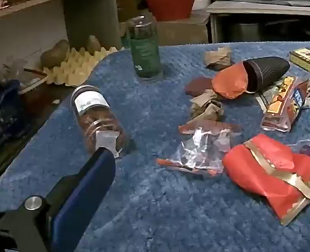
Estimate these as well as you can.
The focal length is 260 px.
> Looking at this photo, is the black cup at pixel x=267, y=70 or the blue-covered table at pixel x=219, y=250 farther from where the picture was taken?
The black cup
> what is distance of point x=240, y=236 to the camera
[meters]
Roughly 0.208 meters
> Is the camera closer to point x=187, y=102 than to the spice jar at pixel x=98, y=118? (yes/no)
No
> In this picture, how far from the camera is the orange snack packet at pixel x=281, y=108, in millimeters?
Roughly 304 millimeters
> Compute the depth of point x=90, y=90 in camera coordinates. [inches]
Roughly 15.9 inches
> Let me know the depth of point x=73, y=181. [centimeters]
Roughly 9.1 centimeters
